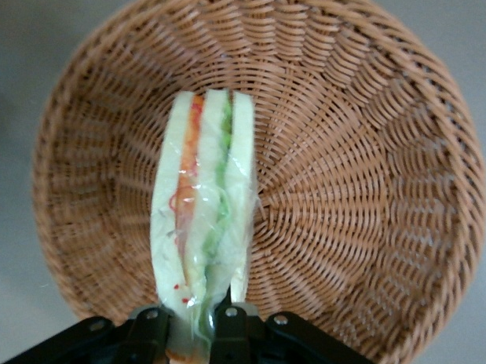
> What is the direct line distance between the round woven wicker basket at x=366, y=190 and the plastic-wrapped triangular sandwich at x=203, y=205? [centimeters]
13.1
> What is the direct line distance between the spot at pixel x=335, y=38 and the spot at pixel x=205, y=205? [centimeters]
12.5
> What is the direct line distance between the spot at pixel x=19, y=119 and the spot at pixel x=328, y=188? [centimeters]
26.7
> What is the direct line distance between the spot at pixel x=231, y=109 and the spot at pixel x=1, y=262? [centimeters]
28.4
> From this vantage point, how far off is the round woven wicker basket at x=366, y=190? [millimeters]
218
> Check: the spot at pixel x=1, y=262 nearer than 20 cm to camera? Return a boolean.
False
